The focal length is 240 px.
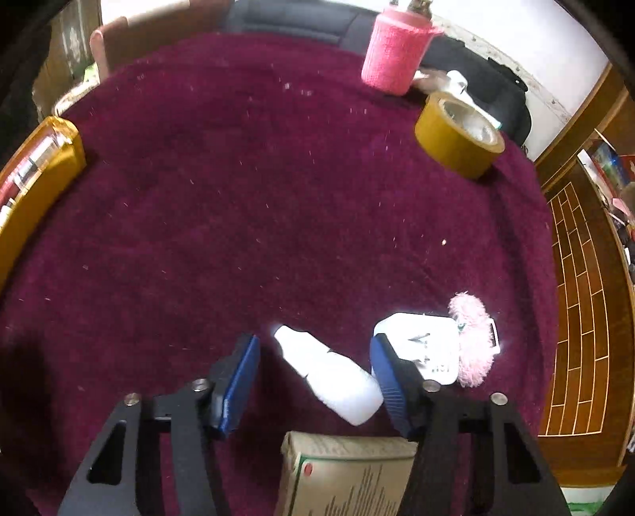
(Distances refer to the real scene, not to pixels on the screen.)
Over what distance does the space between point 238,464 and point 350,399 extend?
0.076 meters

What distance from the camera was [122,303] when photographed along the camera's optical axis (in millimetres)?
123

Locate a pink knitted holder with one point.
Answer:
(395,51)

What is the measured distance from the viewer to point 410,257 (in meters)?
0.168

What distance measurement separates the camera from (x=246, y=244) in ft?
0.501

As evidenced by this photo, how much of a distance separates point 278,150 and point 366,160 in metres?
0.080

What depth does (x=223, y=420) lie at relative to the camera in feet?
0.207

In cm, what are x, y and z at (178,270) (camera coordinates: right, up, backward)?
(-8.6, 0.3, -13.9)

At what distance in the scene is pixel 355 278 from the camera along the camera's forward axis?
0.155 m

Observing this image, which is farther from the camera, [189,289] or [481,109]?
[481,109]

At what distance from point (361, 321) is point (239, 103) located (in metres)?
0.259

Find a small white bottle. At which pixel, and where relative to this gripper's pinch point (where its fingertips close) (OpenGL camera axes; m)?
(329,373), offset (0.006, -0.011, 0.019)

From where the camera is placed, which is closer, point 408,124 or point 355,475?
point 355,475

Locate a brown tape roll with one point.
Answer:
(456,134)

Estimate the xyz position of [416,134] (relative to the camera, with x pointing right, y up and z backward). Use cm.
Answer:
(12.2, 16.6, -23.6)

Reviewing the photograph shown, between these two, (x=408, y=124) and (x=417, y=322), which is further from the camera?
(x=408, y=124)

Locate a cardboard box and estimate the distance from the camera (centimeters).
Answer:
(345, 476), 7.5 centimeters

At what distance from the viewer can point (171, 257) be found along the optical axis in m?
0.141

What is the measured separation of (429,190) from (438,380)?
0.168 metres

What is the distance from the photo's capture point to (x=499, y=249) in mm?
190

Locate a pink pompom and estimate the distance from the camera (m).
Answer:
(472, 342), 0.119 m

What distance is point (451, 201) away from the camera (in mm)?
201
